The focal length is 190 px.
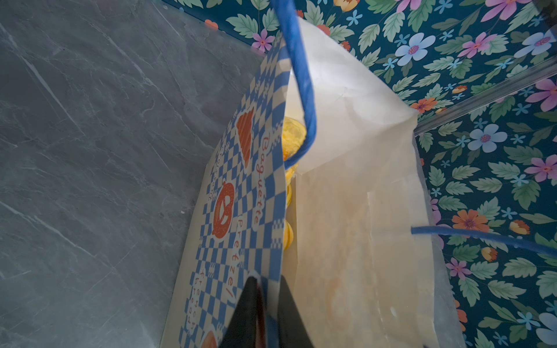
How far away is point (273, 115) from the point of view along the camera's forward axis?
98 millimetres

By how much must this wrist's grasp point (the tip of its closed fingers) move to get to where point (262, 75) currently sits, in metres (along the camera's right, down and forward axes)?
(-0.004, -0.110, 0.031)

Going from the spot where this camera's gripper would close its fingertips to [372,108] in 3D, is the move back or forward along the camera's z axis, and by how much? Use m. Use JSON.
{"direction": "forward", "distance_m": 0.092}

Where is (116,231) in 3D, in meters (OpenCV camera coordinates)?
(-0.216, 0.074, 0.274)

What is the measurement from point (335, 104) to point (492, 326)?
858 mm

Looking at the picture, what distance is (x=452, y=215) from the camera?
0.693 meters

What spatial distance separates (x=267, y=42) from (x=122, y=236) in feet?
1.722

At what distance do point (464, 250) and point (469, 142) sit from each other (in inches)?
13.60

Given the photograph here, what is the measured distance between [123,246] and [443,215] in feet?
3.119

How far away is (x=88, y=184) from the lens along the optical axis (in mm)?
276

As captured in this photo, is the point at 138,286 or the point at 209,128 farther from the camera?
the point at 209,128

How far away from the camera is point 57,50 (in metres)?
0.308

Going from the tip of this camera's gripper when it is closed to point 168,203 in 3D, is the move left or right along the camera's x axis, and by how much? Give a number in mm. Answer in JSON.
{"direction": "left", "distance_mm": 162}

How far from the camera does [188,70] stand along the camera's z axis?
1.328 ft

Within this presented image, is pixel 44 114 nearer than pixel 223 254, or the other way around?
pixel 223 254

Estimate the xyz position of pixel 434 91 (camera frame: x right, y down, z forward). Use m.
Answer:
(0.562, -0.266, 0.666)

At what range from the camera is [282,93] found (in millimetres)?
94

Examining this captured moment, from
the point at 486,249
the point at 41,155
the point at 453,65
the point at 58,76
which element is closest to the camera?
the point at 41,155

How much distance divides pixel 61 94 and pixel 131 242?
0.235m

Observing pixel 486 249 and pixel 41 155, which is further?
pixel 486 249

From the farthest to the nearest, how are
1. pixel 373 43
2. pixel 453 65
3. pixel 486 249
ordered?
pixel 486 249
pixel 453 65
pixel 373 43

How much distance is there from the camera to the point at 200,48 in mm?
435

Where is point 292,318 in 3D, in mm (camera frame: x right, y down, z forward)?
(8, 47, 68)

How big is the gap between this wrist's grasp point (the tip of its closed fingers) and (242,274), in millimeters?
14

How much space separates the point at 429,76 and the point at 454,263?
1.946 ft

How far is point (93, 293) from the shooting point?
0.806 feet

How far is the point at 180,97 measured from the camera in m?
0.378
